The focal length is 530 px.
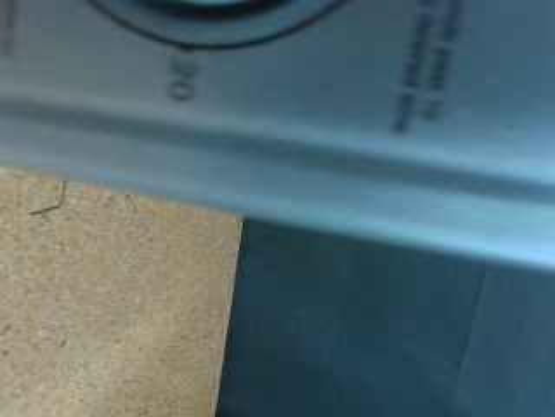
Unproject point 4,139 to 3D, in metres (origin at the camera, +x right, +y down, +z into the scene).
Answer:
(-0.033, -0.008, 0.063)

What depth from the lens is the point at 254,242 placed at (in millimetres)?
446

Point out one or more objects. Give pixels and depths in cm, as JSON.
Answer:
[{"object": "wooden table", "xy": [96, 296], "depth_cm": 25.9}]

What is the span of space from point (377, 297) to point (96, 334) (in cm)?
22.6

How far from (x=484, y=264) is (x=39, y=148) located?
0.372m

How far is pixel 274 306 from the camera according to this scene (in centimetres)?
45.1

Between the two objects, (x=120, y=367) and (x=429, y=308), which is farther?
(x=429, y=308)

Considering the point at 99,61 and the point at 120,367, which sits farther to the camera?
the point at 120,367

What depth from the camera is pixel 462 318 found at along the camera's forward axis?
400mm

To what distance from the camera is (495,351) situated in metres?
0.397

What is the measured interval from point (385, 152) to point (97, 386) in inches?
10.58

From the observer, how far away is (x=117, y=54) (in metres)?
0.058

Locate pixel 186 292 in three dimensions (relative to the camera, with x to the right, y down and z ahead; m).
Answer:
(-0.068, 0.059, 0.363)

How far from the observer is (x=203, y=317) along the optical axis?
0.404 m

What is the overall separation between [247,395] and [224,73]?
461 mm

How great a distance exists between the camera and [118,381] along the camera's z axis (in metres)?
0.299

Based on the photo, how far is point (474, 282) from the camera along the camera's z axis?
1.286 ft

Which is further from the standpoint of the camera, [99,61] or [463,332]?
[463,332]
